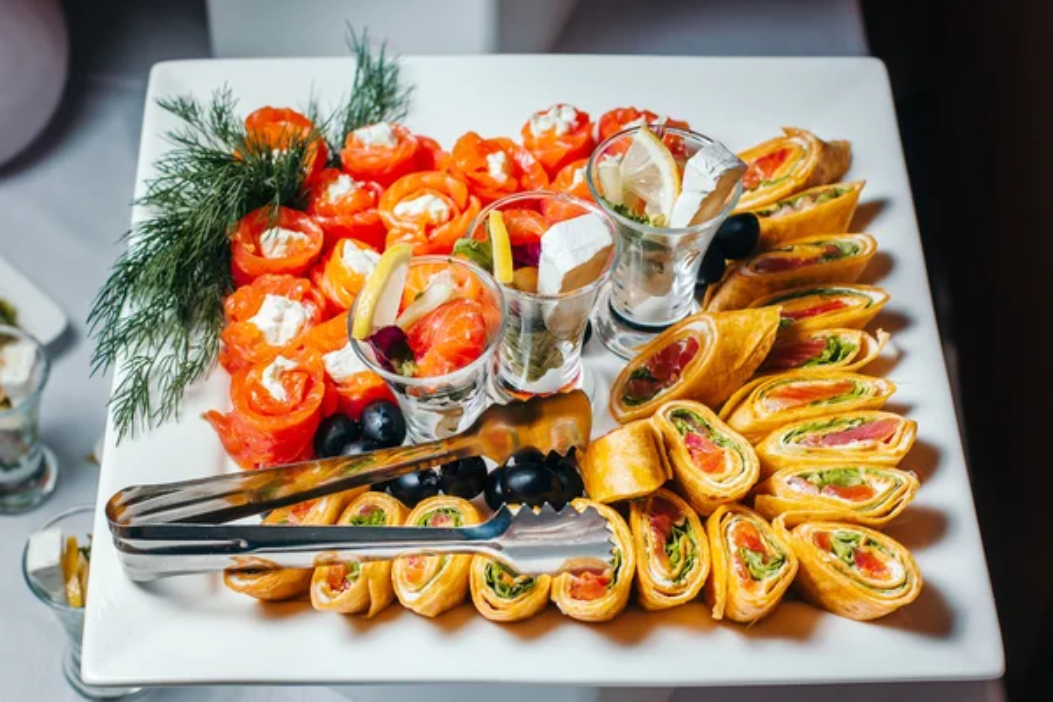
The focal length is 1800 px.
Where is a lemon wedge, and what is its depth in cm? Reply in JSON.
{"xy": [651, 176], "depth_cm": 64.9}
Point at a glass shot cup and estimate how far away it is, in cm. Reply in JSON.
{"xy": [650, 255], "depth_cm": 65.6}
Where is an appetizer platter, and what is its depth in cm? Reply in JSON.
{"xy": [687, 429], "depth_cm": 63.7}
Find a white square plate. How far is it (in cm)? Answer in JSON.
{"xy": [553, 639], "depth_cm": 60.6}
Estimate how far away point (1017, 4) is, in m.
0.852
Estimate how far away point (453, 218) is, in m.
0.682
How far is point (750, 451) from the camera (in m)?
0.628
